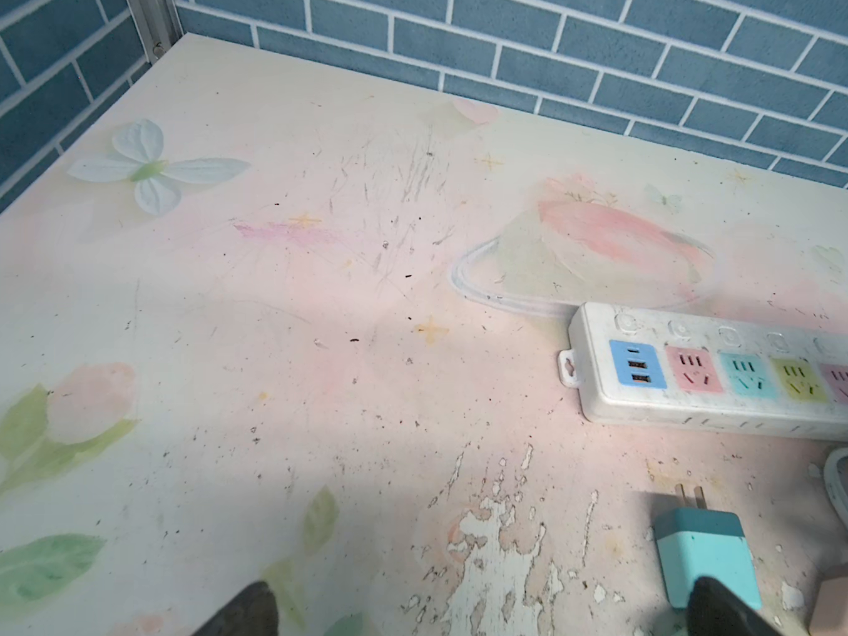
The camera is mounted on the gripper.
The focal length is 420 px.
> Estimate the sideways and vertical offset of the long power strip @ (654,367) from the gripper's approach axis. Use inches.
Aligning the claw with the long power strip @ (654,367) in gripper coordinates takes 4.6 inches to the right and 2.0 inches down.
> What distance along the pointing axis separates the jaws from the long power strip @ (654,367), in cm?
18.0 centimetres forward.
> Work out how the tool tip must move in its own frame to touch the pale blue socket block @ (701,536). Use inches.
The gripper should go 4.7 inches to the right, 4.0 inches down and 3.8 inches forward.
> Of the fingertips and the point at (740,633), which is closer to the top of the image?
The fingertips are nearer the top of the image than the point at (740,633).
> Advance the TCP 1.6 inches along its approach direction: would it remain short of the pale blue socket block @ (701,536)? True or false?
true
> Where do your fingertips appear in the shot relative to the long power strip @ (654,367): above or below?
The fingertips appear below the long power strip @ (654,367) in the shot.
